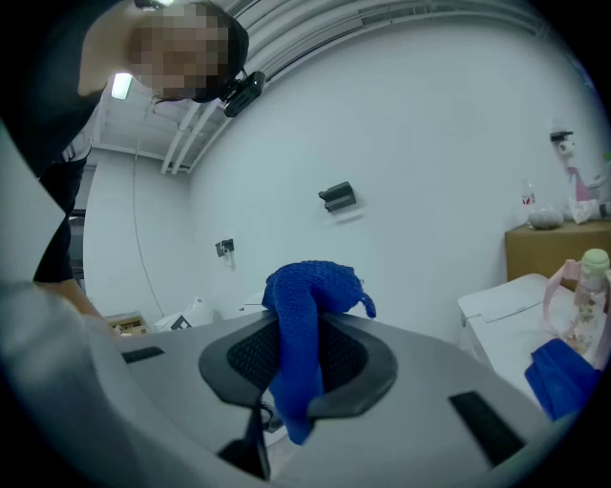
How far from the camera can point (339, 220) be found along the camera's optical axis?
0.793 meters

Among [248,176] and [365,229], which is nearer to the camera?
[365,229]

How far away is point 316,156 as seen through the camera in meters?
0.853

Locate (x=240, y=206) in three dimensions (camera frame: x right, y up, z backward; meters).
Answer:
(-0.583, 0.321, -1.244)

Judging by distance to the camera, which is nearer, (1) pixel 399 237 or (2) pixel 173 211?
(1) pixel 399 237

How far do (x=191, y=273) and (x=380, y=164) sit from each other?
2.481 m

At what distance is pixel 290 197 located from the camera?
95.7cm

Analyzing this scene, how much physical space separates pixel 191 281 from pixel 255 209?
160.4cm

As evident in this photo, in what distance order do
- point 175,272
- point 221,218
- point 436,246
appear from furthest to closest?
point 175,272
point 221,218
point 436,246

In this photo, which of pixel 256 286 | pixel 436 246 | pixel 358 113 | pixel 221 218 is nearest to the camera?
pixel 436 246

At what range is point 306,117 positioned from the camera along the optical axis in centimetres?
88.1

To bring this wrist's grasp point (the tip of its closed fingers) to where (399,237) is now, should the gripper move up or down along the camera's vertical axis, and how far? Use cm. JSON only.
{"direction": "up", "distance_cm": 7.0}

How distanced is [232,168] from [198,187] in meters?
0.936

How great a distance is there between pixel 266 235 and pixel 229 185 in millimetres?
773

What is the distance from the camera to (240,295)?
127.7cm

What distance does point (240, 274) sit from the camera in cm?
125.9

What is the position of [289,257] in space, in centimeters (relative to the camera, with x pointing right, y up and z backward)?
(-9.3, -11.3, -96.7)

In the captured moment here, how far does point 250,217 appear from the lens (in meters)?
1.165

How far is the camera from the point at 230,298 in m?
1.371

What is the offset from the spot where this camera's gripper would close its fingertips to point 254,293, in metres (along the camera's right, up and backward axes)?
(-0.417, -0.397, -1.063)

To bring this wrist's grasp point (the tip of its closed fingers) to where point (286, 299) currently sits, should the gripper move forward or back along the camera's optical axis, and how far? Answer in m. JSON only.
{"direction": "back", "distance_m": 0.024}

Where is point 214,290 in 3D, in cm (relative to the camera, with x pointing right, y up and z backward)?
(-109.4, -60.4, -155.6)

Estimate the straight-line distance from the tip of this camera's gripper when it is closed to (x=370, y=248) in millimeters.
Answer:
700

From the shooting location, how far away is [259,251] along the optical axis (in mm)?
1119

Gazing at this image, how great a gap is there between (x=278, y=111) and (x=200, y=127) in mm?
1071

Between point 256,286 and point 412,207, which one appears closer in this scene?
point 412,207

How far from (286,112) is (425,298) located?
1.615 m
